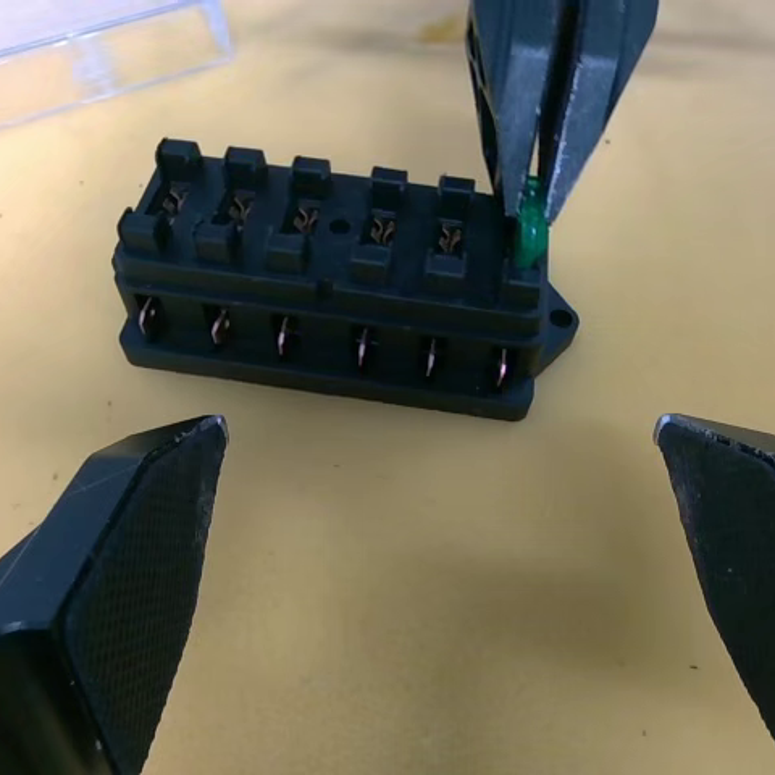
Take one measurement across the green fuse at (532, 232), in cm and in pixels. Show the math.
Physical span ~ 1.7 cm
Edges: (532, 176), (532, 265)
Span in the image = 265 - 176 = 89 px
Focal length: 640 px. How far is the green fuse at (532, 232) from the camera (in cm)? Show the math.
Depth = focal length * physical span / span in the image = 640 * 1.7 / 89 = 12.2 cm
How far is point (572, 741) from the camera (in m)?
0.099
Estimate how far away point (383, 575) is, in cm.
11.8
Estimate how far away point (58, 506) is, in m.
0.067
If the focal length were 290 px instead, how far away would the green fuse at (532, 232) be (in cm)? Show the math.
Depth = focal length * physical span / span in the image = 290 * 1.7 / 89 = 5.5 cm
